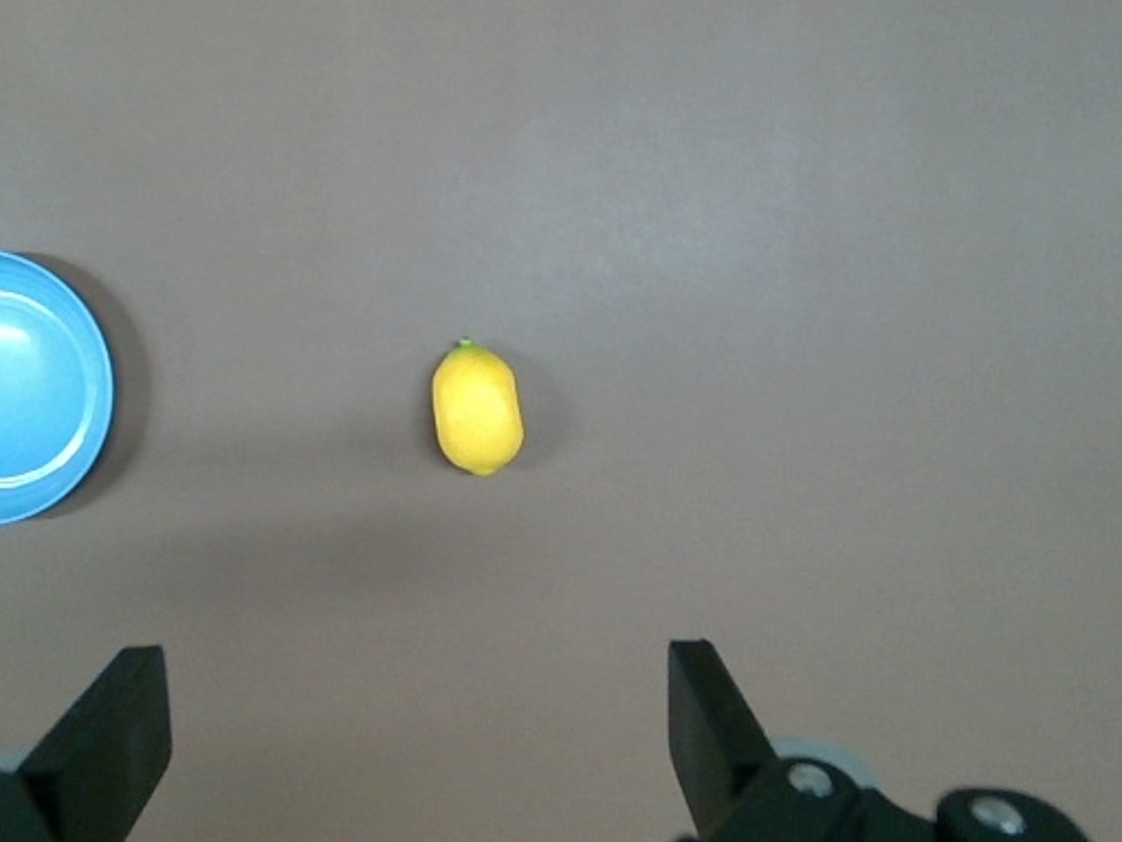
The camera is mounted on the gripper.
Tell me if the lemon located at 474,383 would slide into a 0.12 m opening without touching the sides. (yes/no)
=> yes
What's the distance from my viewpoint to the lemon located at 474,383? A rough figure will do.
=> approximately 0.56 m
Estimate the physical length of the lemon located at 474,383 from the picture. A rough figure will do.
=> approximately 0.09 m
